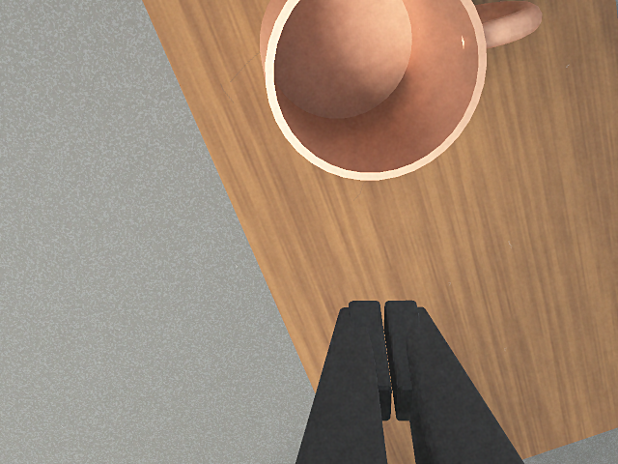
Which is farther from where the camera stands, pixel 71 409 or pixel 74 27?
pixel 71 409

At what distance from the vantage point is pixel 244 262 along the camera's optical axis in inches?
13.32

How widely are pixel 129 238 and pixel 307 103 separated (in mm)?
123

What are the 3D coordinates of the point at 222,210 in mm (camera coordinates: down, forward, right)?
(-12, 324, -48)

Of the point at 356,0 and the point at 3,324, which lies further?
the point at 3,324

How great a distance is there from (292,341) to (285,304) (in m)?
0.03

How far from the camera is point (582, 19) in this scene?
0.30 m

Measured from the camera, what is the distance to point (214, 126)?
1.000ft

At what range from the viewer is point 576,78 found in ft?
1.03

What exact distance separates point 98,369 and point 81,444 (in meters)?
0.06

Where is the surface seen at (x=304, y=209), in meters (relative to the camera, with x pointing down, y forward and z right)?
(-0.013, 0.328, -0.002)

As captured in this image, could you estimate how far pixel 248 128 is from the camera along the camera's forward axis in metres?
0.31

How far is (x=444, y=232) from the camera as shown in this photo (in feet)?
1.12

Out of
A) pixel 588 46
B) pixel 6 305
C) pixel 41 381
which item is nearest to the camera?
pixel 588 46

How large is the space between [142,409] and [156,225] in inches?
5.04

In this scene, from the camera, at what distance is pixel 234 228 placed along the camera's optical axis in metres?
0.33

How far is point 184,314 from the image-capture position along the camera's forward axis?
1.142 feet
